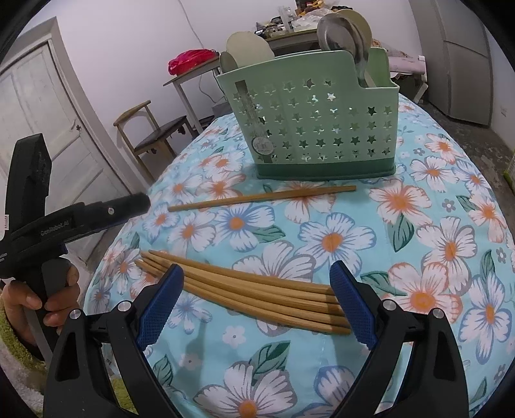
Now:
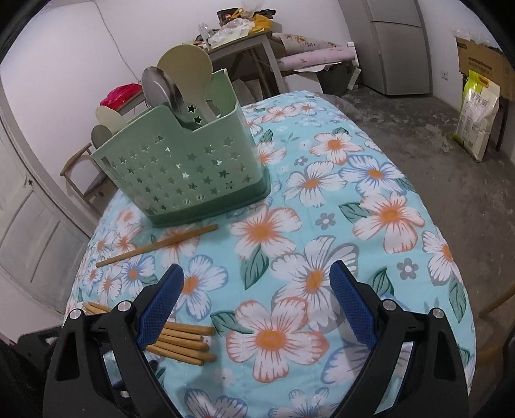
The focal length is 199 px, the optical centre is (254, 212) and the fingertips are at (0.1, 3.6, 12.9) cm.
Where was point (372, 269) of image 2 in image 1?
[483, 249]
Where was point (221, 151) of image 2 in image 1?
[379, 116]
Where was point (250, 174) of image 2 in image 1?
[390, 147]
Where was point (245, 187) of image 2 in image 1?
[381, 159]
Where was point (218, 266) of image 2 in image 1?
[363, 226]
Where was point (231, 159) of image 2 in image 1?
[383, 128]
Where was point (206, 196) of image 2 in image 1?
[345, 156]
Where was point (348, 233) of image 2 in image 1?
[467, 218]
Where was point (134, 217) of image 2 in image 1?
[231, 165]
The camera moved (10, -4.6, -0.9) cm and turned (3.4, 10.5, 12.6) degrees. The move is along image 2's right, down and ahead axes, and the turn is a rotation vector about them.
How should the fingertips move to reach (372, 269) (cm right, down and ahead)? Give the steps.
Same point in image 1: (483, 249)
Lens distortion: too large to triangulate
Depth by eye: about 12.2 cm
Right of the camera: about 8.6 cm
Down from the camera: about 4.1 cm
Offset = (right, down, depth) - fingertips = (8.6, 4.1, 12.2) - (0.1, 3.6, 12.9) = (8.5, 0.5, -0.7) cm
Would closing now pinch that exact spot? no
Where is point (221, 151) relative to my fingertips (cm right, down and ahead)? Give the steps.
Same point in image 1: (379, 116)
Lens distortion: too large to triangulate
Depth by eye: about 17.9 cm
Right of the camera: about -3.2 cm
Down from the camera: about -5.8 cm
Offset = (right, down, depth) - fingertips = (-3.2, -5.8, 17.9) - (0.1, 3.6, 12.9) = (-3.3, -9.4, 5.0) cm
Would closing now pinch that exact spot? no
